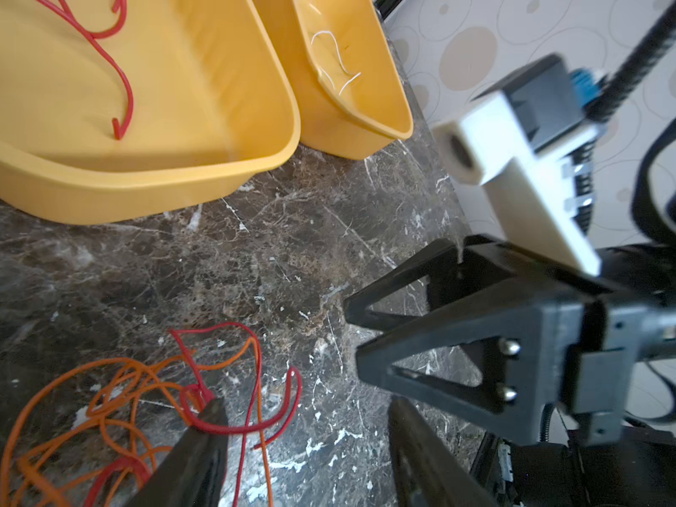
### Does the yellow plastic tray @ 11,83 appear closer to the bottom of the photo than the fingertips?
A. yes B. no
B

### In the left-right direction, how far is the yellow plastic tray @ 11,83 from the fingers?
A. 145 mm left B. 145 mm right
A

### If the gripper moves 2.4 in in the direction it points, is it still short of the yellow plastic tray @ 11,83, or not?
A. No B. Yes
B

